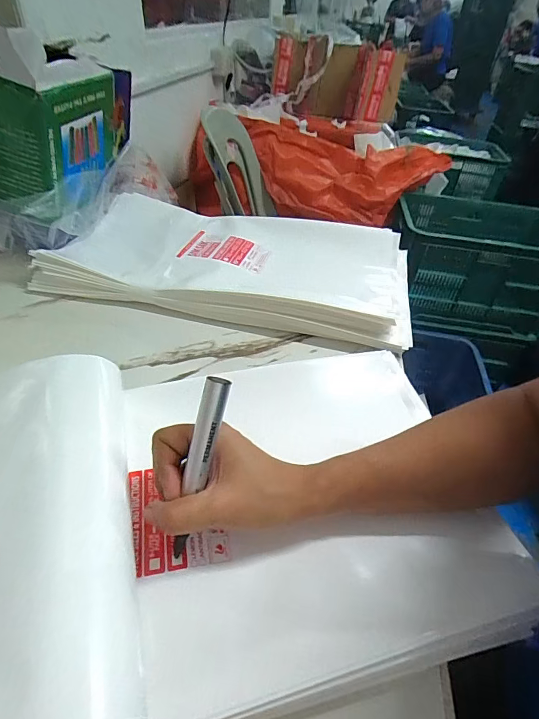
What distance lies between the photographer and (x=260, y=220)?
26.40 inches

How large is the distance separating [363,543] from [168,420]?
0.186 metres

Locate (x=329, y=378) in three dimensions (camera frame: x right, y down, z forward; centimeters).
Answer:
(6.2, 2.0, 41.2)

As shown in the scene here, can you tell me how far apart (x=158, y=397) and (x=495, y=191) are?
2136 millimetres

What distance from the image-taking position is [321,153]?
129.1cm

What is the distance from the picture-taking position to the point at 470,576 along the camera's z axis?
0.282m

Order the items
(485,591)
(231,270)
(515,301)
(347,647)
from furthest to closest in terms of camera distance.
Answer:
1. (515,301)
2. (231,270)
3. (485,591)
4. (347,647)

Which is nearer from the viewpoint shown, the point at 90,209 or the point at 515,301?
the point at 90,209

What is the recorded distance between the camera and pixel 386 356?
0.442 metres

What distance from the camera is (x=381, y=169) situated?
1270mm

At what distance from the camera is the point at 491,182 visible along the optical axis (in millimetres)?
1904

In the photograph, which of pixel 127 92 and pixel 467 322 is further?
pixel 467 322

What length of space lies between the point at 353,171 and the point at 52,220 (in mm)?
1020

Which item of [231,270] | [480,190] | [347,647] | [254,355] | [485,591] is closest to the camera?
[347,647]

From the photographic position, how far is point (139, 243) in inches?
23.16

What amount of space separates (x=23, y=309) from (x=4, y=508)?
11.83 inches

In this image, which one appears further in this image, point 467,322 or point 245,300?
point 467,322

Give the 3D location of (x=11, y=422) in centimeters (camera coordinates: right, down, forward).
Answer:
(-19.8, 4.8, 30.8)

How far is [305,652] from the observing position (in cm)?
24.0

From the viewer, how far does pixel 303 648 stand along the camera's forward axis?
0.241 metres

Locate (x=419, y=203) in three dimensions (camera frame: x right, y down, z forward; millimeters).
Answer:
(519, -538, 1381)

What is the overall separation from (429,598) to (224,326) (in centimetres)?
35.5

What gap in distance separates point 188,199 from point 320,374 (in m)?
1.049
